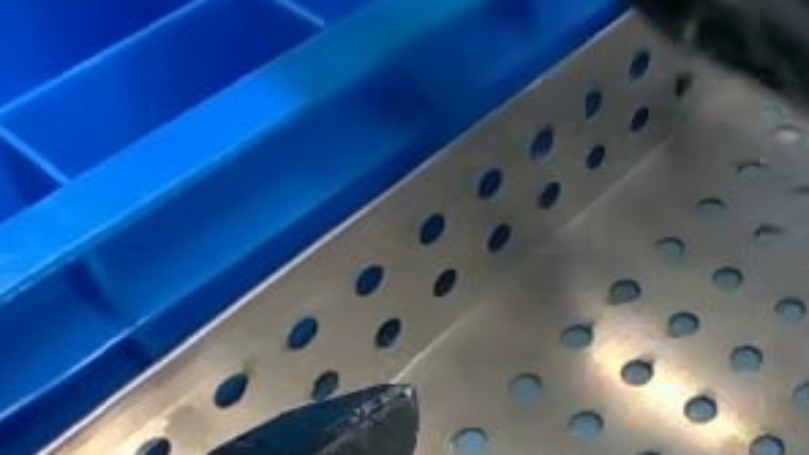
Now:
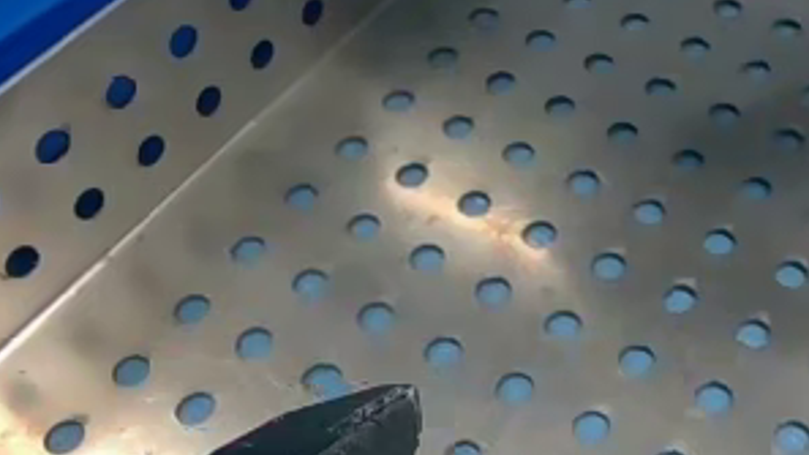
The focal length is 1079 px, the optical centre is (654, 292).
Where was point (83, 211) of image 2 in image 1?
hidden
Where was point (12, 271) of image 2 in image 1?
out of view
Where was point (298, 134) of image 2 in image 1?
[472, 367]
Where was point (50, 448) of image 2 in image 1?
out of view
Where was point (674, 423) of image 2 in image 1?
out of view
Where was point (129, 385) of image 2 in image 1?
out of view
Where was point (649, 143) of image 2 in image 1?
out of view
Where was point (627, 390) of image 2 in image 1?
out of view
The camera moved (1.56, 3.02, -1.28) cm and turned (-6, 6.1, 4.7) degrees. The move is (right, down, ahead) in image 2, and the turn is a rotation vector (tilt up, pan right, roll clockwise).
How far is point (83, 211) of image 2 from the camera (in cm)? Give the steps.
In image 1: hidden, so can't triangulate
Depth by eye ~ 20.0 cm
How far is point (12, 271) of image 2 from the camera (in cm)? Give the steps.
In image 1: out of view, so can't triangulate
Depth by eye ~ 19.1 cm
